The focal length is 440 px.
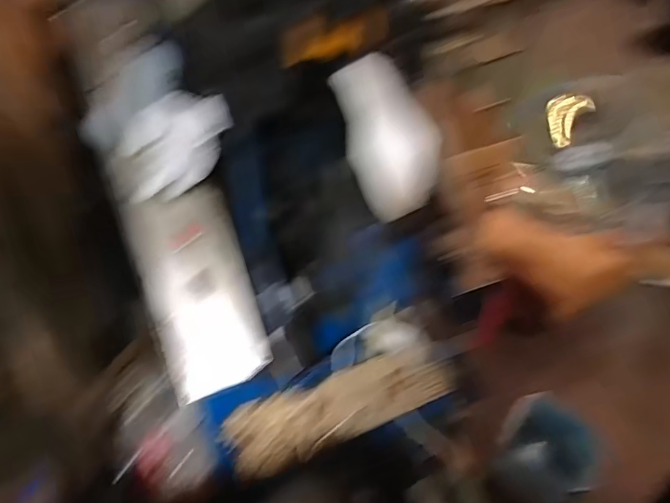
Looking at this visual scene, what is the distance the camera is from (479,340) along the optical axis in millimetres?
1294

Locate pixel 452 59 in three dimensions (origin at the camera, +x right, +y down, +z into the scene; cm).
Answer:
(56.2, -92.0, 214.6)

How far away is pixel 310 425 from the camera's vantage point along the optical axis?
87.8cm

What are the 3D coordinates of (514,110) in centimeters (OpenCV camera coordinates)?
(62.4, -49.2, 157.1)

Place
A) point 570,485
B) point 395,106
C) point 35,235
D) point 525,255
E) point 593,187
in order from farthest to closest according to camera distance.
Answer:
point 525,255
point 593,187
point 570,485
point 35,235
point 395,106

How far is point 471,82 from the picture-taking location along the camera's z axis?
7.085ft

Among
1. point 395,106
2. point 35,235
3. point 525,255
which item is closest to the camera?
point 395,106

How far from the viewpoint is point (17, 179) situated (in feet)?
2.395

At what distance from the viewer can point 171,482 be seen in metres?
0.865

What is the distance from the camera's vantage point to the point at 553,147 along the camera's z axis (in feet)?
4.935

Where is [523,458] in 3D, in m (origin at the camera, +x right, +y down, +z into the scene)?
(0.487, 0.537, 1.168)

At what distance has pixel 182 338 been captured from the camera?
727 millimetres

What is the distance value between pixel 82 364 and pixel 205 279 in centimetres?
30.2

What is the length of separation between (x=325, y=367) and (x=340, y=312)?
0.116 m

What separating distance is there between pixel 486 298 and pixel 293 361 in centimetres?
65.3

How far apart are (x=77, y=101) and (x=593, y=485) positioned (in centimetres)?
139.3

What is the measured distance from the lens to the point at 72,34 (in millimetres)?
760

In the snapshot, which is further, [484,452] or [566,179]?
[566,179]

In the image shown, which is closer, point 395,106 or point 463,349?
point 395,106

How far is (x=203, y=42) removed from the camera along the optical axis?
634mm

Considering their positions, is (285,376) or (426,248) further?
(426,248)

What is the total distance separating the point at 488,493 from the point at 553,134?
1117 millimetres

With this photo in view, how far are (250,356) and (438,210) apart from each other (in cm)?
70.7
